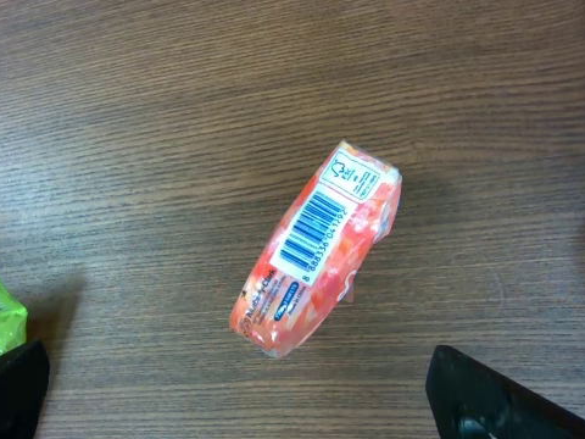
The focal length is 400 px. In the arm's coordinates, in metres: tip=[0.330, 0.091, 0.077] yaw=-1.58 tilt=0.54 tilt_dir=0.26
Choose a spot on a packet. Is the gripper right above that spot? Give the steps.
Packet: pixel (340, 215)
Going straight down, the gripper lands at: (254, 335)
Offset right in the image ~ 0.028 m
Offset up in the image ~ 0.039 m
Image right, in the arm's axes = (cos(yaw), sin(yaw)) = (cos(-1.58), sin(-1.58)) = (-0.009, -1.000)
Image up, in the arm's axes = (-sin(yaw), cos(yaw)) = (1.000, -0.009)
Move = offset right * image right + offset up * image up = 0.028 * (-0.009, -1.000) + 0.039 * (1.000, -0.009) = (0.039, -0.028) m
Target = tip + move = (0.330, 0.091) + (0.039, -0.028) = (0.369, 0.063) m
Distance to move = sqrt(0.039**2 + (-0.028)**2) = 0.048 m
Lined up (within 0.02 m)? 0.048 >= 0.02, so no
